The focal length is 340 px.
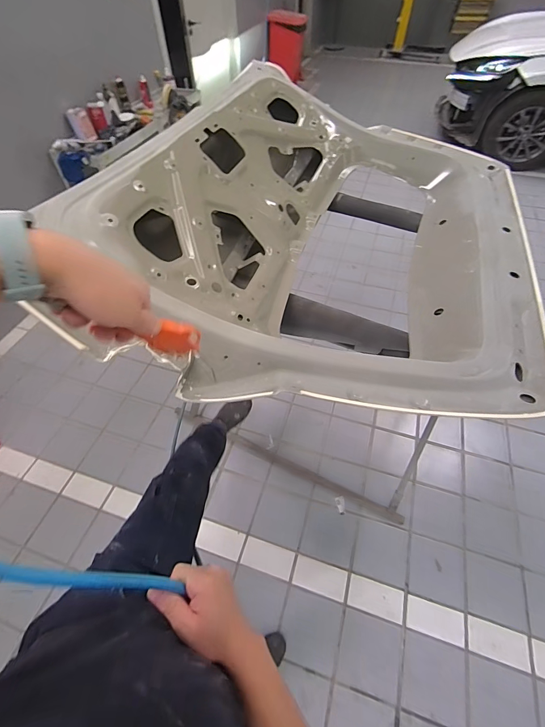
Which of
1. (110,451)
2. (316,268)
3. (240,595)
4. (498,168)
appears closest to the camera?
(498,168)

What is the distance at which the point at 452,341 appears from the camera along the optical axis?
74.3 centimetres

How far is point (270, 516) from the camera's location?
150.4 cm

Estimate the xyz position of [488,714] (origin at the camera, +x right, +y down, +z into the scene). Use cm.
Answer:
(71.2, 114.9, 119.2)

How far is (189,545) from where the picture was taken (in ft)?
2.439

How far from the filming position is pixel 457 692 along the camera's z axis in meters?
1.217

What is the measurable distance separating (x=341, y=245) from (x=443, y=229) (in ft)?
5.181

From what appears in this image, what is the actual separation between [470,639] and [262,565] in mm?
794

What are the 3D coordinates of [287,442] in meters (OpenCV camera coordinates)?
(0.077, 0.375, 1.691)

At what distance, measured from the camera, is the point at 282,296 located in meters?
0.877

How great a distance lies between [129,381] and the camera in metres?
1.886

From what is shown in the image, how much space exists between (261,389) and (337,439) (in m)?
1.219

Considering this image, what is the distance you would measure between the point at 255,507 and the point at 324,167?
139.5 cm

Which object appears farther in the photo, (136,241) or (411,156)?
(411,156)

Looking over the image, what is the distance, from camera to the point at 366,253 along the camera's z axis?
2.486 m

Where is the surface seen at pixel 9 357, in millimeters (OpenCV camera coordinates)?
(-1479, -44, 1986)

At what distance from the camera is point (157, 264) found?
0.648 meters

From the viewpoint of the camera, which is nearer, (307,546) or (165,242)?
(165,242)

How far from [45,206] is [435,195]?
1.167 metres

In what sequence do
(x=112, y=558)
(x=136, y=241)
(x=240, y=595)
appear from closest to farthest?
(x=112, y=558) → (x=136, y=241) → (x=240, y=595)

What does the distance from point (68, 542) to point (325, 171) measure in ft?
5.757

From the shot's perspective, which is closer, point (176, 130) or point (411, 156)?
point (176, 130)

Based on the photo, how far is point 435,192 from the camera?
45.59 inches
